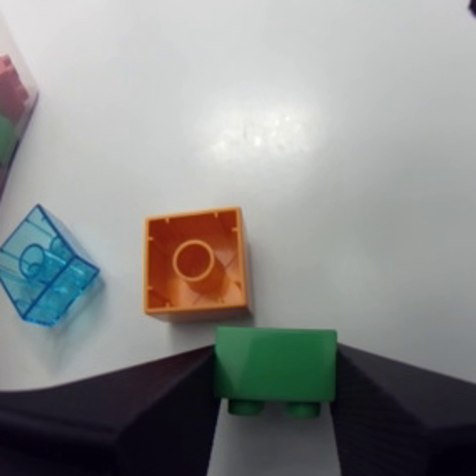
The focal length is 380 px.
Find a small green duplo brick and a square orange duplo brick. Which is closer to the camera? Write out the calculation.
Small green duplo brick: at (276, 363), depth ≈ 9.5 cm
Square orange duplo brick: at (199, 266), depth ≈ 12.0 cm
Compare the depths: 9.5 < 12.0
Closer to the camera: small green duplo brick
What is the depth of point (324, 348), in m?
0.096
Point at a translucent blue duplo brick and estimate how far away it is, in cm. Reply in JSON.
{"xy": [42, 268], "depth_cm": 11.8}
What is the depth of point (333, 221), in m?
0.139
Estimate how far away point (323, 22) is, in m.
0.176
